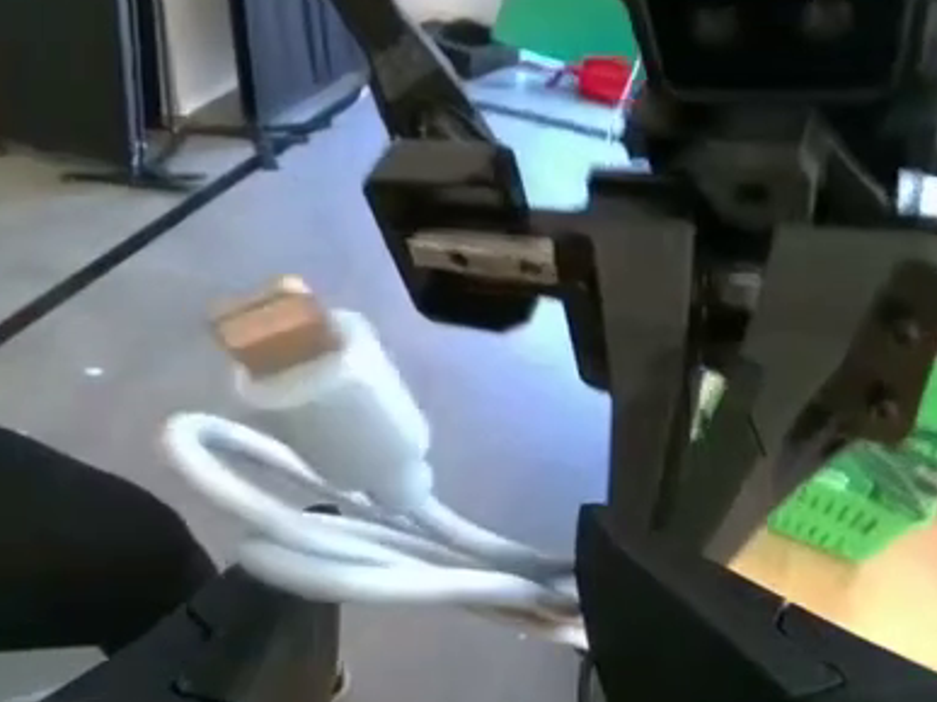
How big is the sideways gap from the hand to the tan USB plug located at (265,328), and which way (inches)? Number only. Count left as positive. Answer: 1.0
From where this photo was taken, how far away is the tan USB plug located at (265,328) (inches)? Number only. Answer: 3.3
